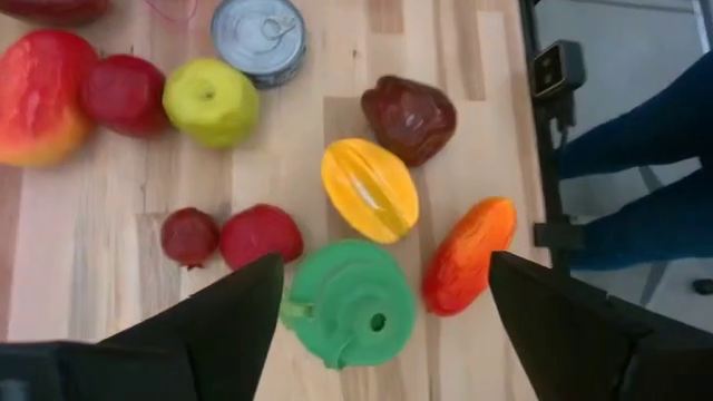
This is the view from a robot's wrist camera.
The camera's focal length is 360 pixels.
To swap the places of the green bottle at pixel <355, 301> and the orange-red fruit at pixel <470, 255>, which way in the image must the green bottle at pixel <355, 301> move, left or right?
right
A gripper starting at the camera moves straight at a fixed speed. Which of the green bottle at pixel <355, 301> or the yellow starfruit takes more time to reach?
the yellow starfruit
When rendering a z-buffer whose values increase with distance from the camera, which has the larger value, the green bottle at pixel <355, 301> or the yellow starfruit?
the yellow starfruit
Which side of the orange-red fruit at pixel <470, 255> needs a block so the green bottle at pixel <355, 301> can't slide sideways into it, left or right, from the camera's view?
left
